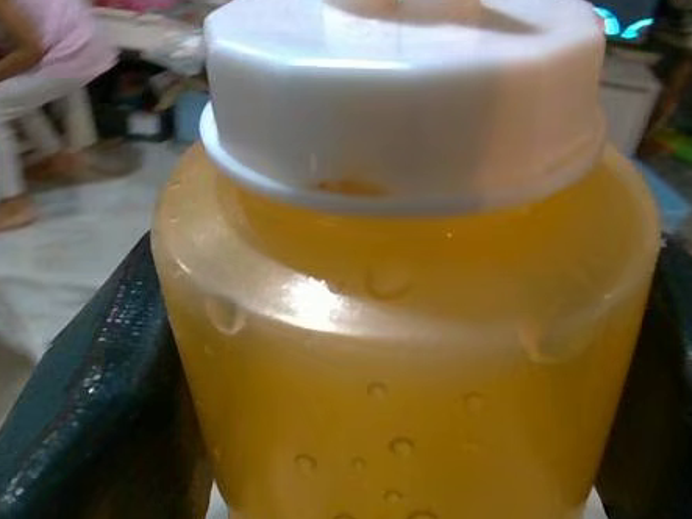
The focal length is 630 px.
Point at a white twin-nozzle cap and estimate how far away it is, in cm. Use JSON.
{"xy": [441, 96], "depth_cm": 6.1}
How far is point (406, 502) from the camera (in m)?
0.062
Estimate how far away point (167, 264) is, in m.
0.061
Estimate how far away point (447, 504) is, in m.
0.062
